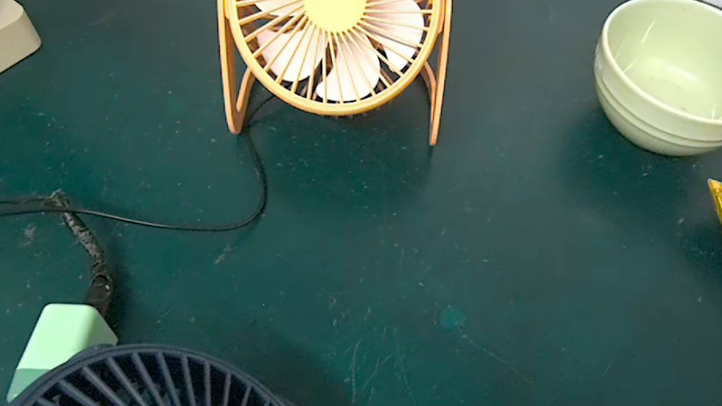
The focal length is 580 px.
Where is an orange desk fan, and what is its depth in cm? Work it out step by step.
Location: (333, 4)
Edge pixels: (217, 3), (449, 16)
Size in the image = √((449 - 217)² + (16 - 3)²) = 232 px
Physical size ≈ 13.9 cm
Distance from the camera = focal length × physical size / size in the image = 580 × 13.9 / 232 = 34.8 cm
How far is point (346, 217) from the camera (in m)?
0.38
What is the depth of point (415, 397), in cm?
31.6
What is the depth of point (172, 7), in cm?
48.5
